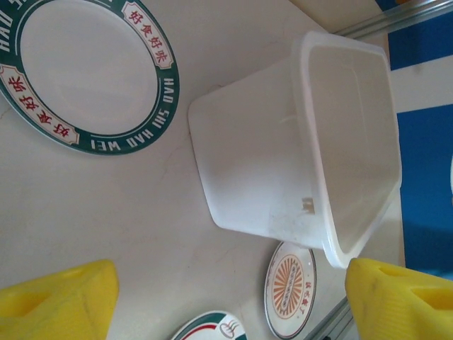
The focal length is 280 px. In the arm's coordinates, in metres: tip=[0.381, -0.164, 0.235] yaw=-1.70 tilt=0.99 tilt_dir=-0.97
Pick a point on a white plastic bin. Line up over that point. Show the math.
White plastic bin: at (296, 146)
Where the gripper would land: (43, 236)
Offset right in the image ≈ 0.157 m
Offset up in the image ≈ 0.078 m
Image right, in the arm's axes = (cos(yaw), sin(yaw)) = (cos(-1.70), sin(-1.70)) = (-0.129, -0.992)
Image up, in the arm's axes = (-sin(yaw), cos(yaw)) = (0.992, -0.129)
Move = offset right × image right + offset up × image up = 0.157 × (-0.129, -0.992) + 0.078 × (0.992, -0.129) = (0.057, -0.166) m
New position = tip + move = (0.381, -0.164) + (0.057, -0.166) = (0.438, -0.330) m
Distance to move = √(0.057² + (-0.166)²) = 0.176 m
Lined up to begin with (within 0.02 m)? 0.176 ≥ 0.02, so no
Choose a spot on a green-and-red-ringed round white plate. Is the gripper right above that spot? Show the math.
Green-and-red-ringed round white plate: at (213, 325)
Where the gripper would land: (43, 236)
Offset right in the image ≈ 0.200 m
Offset up in the image ≈ -0.128 m
Image right, in the arm's axes = (cos(yaw), sin(yaw)) = (cos(-1.70), sin(-1.70)) = (-0.129, -0.992)
Image up, in the arm's axes = (-sin(yaw), cos(yaw)) = (0.992, -0.129)
Move = offset right × image right + offset up × image up = 0.200 × (-0.129, -0.992) + (-0.128) × (0.992, -0.129) = (-0.153, -0.182) m
New position = tip + move = (0.381, -0.164) + (-0.153, -0.182) = (0.228, -0.346) m
Distance to move = √((-0.153)² + (-0.182)²) = 0.238 m
Lined up (within 0.02 m)? 0.238 ≥ 0.02, so no
